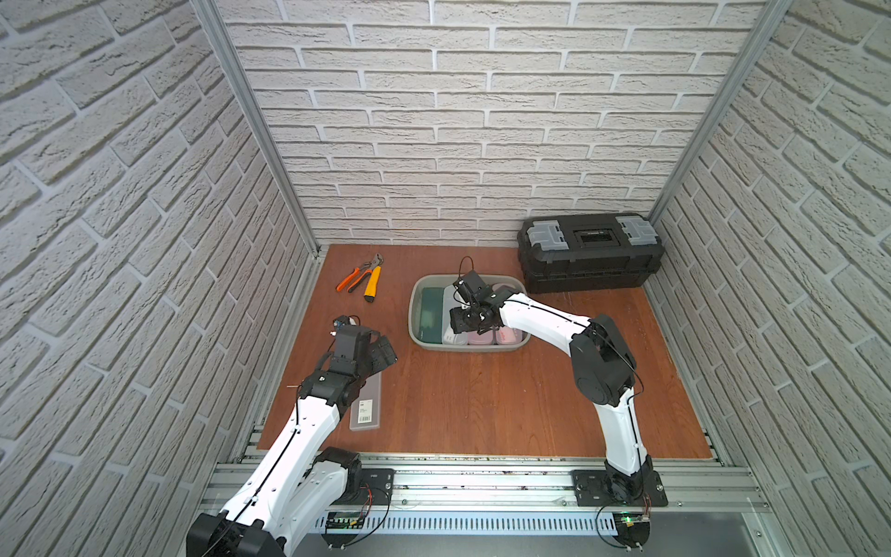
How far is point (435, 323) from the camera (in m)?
1.007
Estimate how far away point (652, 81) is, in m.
0.832
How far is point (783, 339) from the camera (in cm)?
69.5
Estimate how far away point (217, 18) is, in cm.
72.5
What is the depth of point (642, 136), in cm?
94.4
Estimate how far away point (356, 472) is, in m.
0.666
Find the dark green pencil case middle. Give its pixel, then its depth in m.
(431, 324), 1.002 m
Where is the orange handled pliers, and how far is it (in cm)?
(352, 280), 112.6 cm
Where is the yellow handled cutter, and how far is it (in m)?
(370, 294), 1.090 m
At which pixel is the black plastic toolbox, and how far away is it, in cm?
(588, 253), 99.9 cm
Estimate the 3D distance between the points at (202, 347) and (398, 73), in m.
0.773
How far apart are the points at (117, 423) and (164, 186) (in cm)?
41.3
